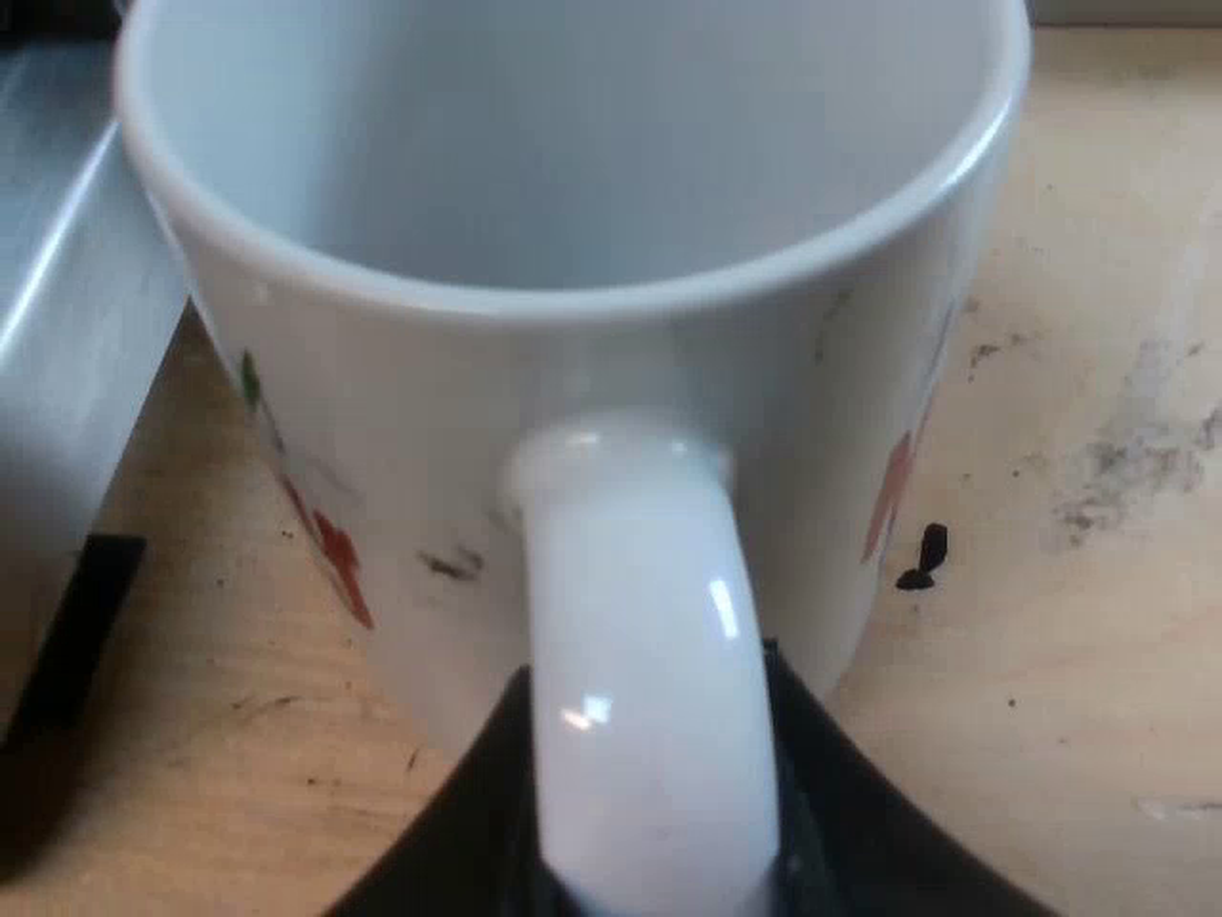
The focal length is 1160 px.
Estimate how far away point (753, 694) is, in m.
0.082
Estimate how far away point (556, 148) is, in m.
0.174
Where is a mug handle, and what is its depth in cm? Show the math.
Pixel: (655, 772)
Endpoints: (534, 677), (760, 655)
Size in the image = sqrt((760 - 534)^2 + (677 - 655)^2) = 227 px
Physical size: about 1.6 cm
Depth = focal length * physical size / size in the image = 1160 * 1.6 / 227 = 8.2 cm
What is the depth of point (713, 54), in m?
0.158
